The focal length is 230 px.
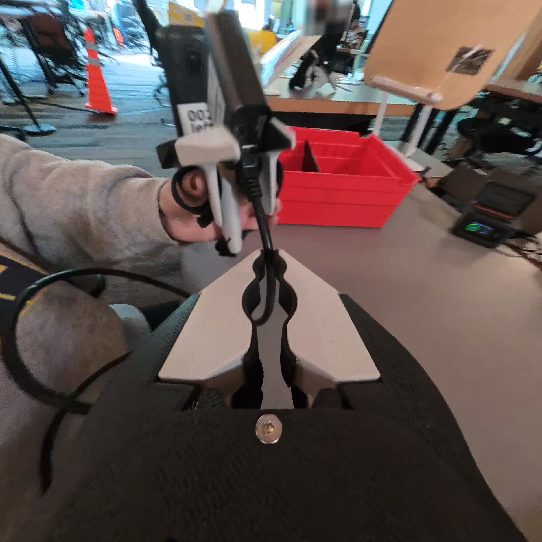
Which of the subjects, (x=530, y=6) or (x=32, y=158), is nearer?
(x=32, y=158)

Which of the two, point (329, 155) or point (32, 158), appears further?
point (329, 155)

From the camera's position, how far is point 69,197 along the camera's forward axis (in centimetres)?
24.3

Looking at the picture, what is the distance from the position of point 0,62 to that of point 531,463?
13.339 ft

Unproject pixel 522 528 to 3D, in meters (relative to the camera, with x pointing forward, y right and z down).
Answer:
(0.175, 0.193, 0.198)

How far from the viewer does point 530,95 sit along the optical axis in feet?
4.071

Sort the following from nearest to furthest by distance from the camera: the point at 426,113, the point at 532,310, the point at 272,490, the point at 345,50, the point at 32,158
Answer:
the point at 272,490
the point at 32,158
the point at 532,310
the point at 426,113
the point at 345,50

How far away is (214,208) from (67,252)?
0.771 ft

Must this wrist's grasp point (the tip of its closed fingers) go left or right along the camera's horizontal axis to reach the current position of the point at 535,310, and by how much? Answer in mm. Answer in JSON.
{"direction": "right", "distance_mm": 378}

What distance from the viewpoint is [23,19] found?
2.619 meters

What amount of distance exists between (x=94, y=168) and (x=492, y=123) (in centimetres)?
290.5

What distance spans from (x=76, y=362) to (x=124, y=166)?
20.8 centimetres

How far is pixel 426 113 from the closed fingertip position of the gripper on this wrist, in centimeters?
66.7

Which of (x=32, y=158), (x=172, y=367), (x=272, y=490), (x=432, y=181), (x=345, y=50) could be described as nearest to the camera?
(x=272, y=490)

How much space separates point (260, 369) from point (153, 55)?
5585 millimetres

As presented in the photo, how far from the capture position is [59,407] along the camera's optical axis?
0.189 meters

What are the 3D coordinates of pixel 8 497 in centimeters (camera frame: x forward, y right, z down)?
(14.9, -17.3, 14.9)

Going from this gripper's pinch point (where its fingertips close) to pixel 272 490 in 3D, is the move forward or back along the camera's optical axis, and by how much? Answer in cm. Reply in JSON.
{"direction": "back", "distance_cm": 11.2}

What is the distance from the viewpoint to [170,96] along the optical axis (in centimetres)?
20.4

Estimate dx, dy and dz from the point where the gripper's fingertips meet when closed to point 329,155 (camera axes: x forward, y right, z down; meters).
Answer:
(0.360, 0.132, -0.246)

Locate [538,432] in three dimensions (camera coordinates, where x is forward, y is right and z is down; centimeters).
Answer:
(22.1, 25.9, 15.6)

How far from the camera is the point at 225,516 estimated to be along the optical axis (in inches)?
1.53

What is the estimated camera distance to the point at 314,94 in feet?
2.285

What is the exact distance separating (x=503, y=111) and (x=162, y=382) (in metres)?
2.259

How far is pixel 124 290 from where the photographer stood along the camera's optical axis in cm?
111.0

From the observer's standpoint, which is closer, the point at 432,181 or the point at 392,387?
the point at 392,387

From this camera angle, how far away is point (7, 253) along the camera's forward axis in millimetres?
214
